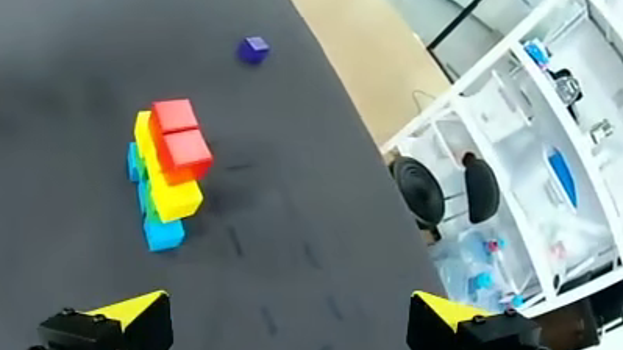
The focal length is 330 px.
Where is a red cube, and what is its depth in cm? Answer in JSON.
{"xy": [186, 157], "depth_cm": 22.4}
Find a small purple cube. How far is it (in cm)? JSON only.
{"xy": [255, 50], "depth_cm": 47.5}
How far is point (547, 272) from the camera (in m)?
1.13
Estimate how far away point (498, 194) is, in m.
1.10
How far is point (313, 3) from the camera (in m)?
2.34
